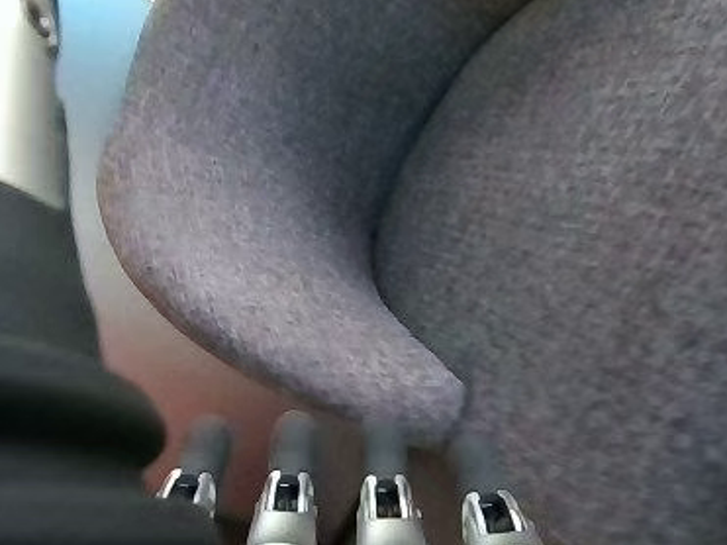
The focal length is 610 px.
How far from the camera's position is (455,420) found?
0.57 metres

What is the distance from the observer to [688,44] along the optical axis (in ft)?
1.79

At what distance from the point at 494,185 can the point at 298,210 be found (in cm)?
26.6

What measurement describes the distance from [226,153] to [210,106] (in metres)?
0.08

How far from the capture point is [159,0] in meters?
0.87

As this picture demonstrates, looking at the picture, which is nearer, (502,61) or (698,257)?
(698,257)

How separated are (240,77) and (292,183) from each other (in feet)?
0.55

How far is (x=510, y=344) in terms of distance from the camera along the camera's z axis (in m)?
0.56

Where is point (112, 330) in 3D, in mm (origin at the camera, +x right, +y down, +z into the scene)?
(-420, 95, 989)

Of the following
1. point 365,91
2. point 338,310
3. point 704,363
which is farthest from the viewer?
point 365,91

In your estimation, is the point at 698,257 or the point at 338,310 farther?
the point at 338,310

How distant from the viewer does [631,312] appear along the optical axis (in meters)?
0.47

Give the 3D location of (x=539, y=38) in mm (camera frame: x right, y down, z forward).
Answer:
(202, -271, 748)

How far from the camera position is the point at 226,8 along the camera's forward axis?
2.794 feet

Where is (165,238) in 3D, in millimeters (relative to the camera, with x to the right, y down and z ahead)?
(-218, -39, 657)

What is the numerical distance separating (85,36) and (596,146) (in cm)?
72.3

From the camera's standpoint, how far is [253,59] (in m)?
0.86

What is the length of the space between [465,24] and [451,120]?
0.456 ft

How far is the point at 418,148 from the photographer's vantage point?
89.0cm

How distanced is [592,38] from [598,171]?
182mm

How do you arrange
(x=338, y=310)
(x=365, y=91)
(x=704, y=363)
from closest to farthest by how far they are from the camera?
(x=704, y=363), (x=338, y=310), (x=365, y=91)

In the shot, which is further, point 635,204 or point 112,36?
point 112,36

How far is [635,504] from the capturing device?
1.367ft
